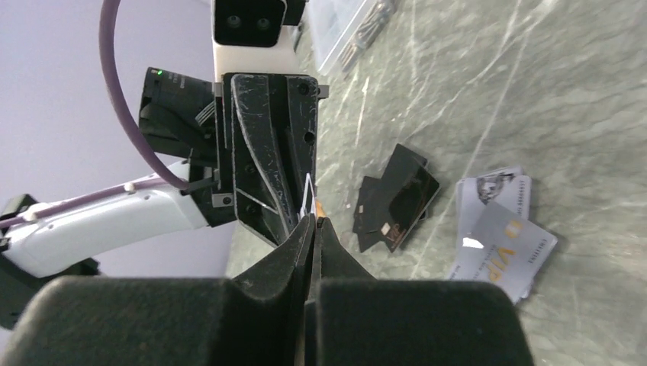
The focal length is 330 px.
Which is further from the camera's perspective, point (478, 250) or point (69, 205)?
point (69, 205)

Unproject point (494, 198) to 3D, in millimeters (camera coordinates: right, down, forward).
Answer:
(123, 13, 245)

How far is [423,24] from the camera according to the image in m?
0.370

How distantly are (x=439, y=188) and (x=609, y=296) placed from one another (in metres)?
0.138

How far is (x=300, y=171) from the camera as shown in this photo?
20.4 cm

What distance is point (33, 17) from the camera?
680 mm

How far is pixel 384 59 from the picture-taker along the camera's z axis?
0.423 metres

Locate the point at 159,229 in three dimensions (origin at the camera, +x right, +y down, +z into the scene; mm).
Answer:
(-174, 49, 336)

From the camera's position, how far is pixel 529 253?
8.45 inches

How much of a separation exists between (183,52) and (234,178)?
745 mm

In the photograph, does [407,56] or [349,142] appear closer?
[407,56]

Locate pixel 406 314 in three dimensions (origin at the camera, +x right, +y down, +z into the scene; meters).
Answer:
(0.007, 0.012, 0.031)

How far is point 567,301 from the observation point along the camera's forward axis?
19.9cm

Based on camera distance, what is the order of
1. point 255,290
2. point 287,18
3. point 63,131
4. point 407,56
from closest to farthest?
1. point 255,290
2. point 287,18
3. point 407,56
4. point 63,131

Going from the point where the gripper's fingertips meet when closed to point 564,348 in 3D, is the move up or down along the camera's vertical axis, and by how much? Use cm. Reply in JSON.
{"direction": "down", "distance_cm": 8.1}

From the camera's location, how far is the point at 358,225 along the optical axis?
1.290 feet

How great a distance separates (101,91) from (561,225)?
0.881 m

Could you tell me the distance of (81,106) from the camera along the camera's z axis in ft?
2.369

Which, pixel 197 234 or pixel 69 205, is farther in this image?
pixel 197 234

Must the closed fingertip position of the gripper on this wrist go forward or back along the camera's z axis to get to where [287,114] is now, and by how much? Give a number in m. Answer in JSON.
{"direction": "forward", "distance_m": 0.071}

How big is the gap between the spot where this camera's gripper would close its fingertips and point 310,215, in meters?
0.008

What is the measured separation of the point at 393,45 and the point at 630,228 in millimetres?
317

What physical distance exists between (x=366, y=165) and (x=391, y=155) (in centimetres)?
4.4

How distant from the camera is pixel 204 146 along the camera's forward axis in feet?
0.948

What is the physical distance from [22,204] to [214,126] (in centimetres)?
24.1

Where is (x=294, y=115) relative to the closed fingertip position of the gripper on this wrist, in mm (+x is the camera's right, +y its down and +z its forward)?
(-16, -61, 63)

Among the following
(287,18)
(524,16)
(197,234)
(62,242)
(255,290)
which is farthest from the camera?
(197,234)
